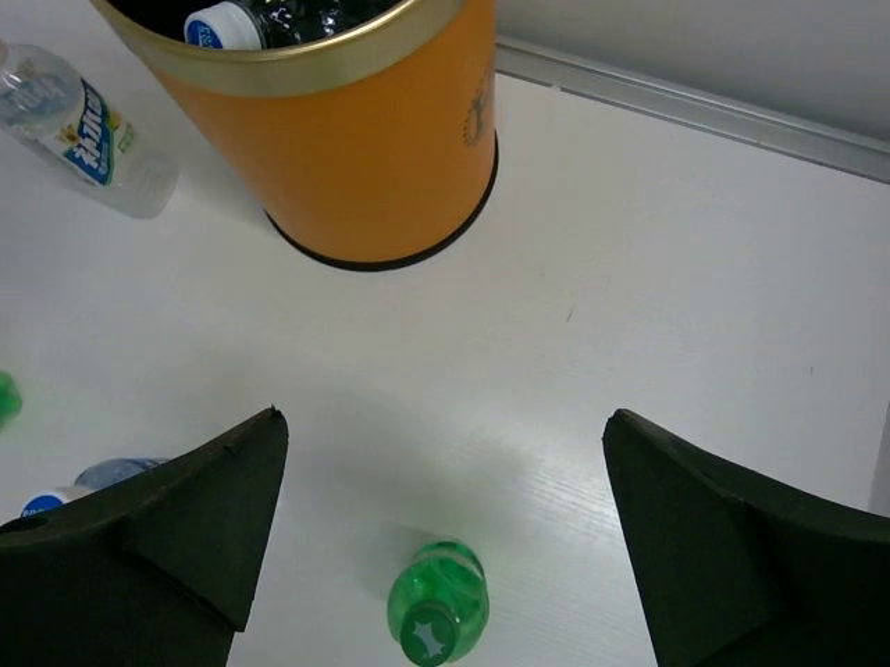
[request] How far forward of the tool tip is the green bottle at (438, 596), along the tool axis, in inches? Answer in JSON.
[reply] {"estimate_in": 0.4}
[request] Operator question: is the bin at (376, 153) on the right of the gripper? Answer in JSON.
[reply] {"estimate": false}
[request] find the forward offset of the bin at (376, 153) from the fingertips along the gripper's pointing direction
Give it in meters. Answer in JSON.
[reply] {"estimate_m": 0.219}
